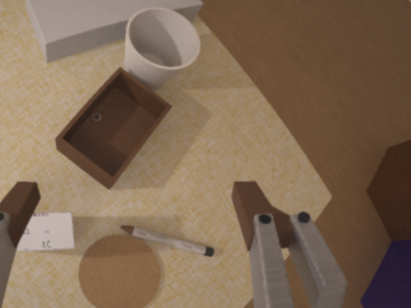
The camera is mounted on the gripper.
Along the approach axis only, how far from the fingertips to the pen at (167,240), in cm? Approx. 13.2 centimeters.
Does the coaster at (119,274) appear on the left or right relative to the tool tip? Left.
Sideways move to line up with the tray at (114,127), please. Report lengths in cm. 4.1 centimeters to the left.
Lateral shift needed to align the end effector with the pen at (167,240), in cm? 1.8 centimeters to the right.
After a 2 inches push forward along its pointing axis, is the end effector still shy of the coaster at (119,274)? Yes.
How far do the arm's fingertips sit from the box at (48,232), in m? Approx. 0.136 meters.
